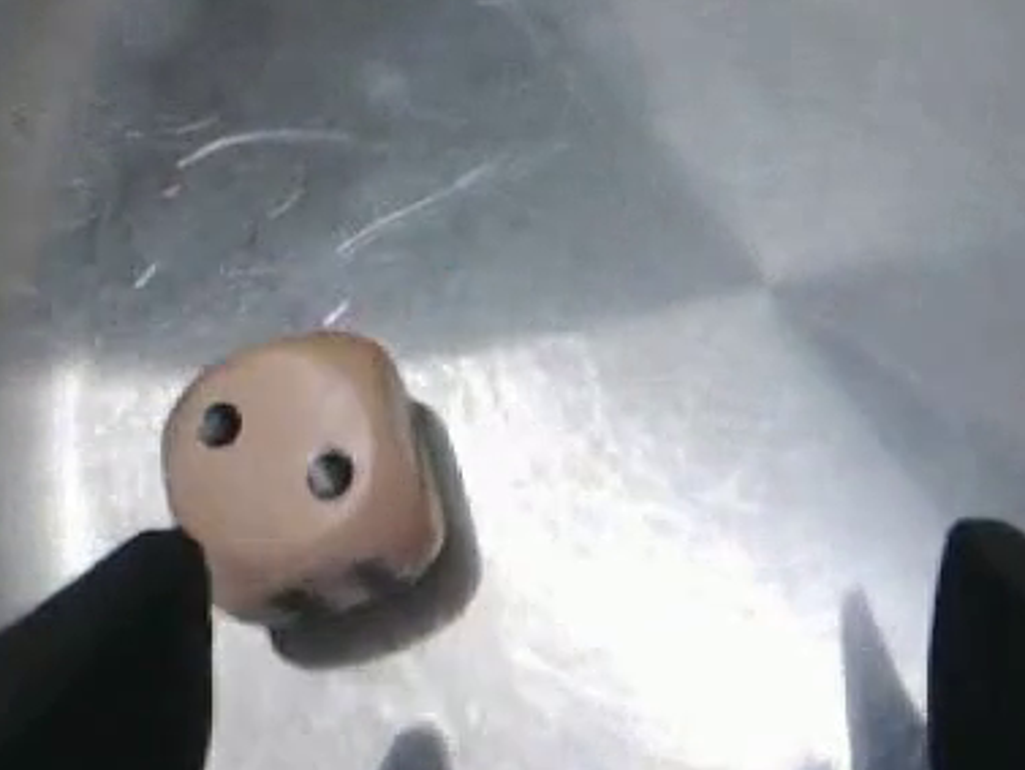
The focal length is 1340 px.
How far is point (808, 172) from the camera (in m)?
0.195
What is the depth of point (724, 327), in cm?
18.5
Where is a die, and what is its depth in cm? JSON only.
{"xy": [303, 488], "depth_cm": 15.0}
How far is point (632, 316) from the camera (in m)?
0.187
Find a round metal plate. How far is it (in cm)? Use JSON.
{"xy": [836, 131], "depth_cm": 19.7}
